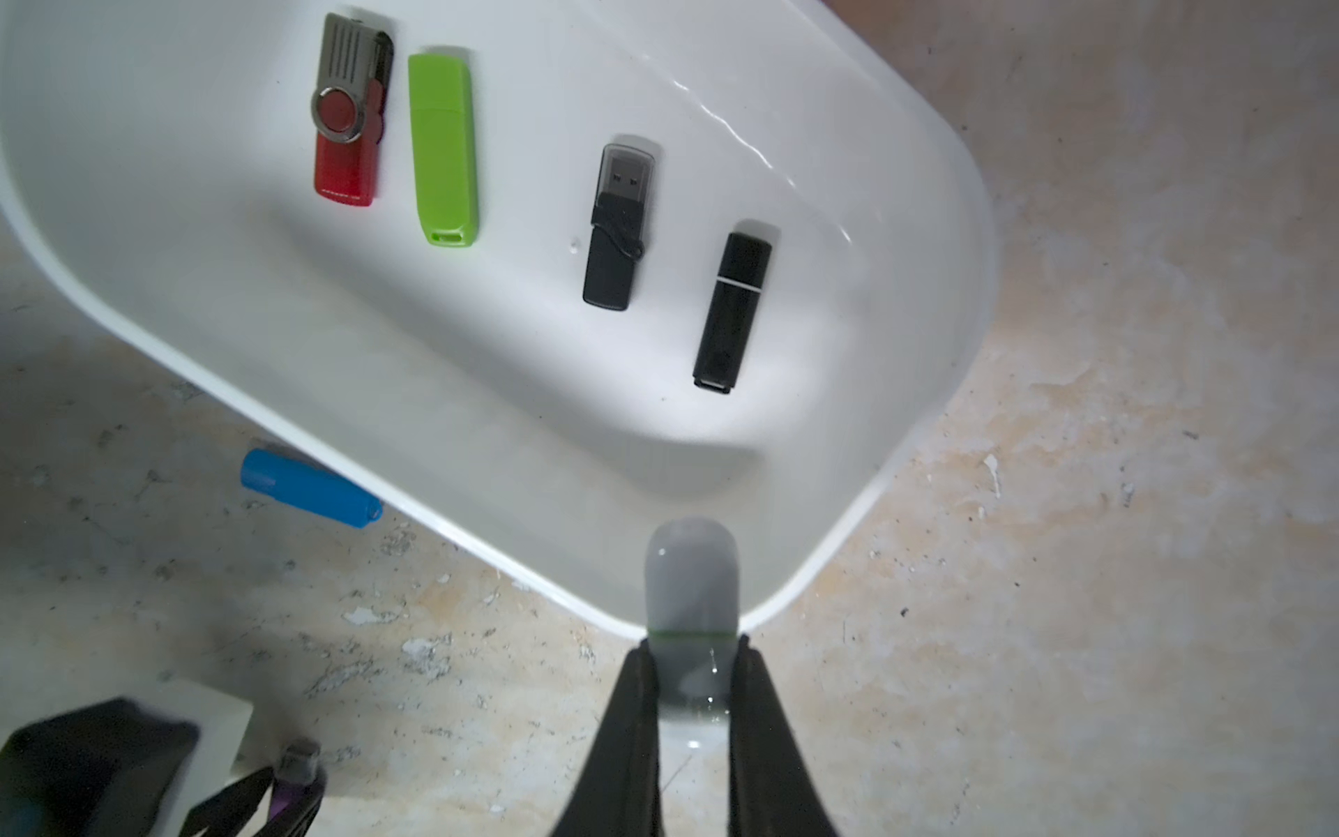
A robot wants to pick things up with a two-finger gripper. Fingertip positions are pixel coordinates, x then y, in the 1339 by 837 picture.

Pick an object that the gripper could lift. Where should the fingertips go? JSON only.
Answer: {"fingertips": [[401, 162], [499, 155]]}

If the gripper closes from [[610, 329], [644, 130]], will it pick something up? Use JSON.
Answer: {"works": true}

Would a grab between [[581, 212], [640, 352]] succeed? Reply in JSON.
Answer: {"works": false, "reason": "slips"}

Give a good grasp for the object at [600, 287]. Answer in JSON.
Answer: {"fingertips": [[564, 220], [672, 242]]}

